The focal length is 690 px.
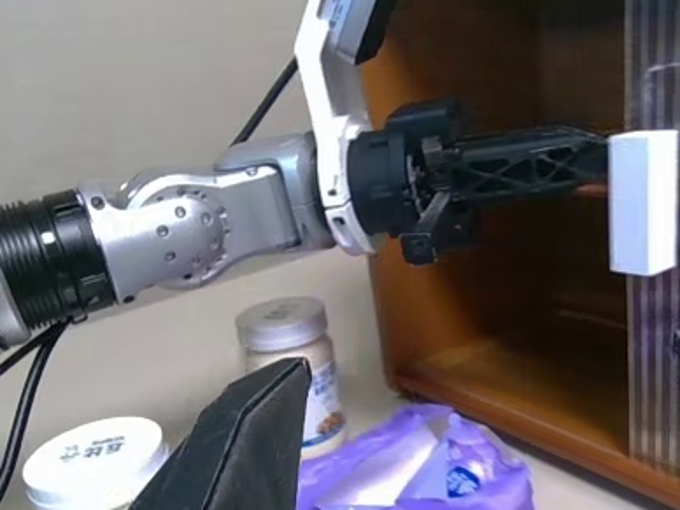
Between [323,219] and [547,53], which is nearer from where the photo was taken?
[323,219]

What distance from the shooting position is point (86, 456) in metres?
0.277

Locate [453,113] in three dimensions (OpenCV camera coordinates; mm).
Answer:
(51, -62, 306)

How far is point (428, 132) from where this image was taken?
30.1 cm

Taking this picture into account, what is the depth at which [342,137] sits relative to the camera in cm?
30.9

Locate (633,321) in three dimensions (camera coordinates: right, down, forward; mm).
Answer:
(140, 31, 313)

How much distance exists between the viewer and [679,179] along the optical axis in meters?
0.280

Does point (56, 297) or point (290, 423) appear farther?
point (56, 297)

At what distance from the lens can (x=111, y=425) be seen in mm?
295

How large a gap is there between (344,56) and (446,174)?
68 millimetres

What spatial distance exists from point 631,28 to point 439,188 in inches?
4.11

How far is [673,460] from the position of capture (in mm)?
309

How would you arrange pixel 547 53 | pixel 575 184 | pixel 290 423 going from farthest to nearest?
pixel 547 53
pixel 575 184
pixel 290 423

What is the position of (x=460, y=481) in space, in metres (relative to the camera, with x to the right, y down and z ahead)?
(0.055, 0.103, 0.301)

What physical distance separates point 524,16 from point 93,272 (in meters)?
0.375

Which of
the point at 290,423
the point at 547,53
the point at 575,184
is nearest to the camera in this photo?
the point at 290,423

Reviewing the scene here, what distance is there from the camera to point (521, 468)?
0.303 m

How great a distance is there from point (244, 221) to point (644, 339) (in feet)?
0.643

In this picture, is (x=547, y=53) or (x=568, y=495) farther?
(x=547, y=53)

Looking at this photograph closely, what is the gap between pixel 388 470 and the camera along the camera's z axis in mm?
300

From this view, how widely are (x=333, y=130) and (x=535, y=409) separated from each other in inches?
8.16

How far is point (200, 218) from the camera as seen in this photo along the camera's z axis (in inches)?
12.32

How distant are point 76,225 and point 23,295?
36mm
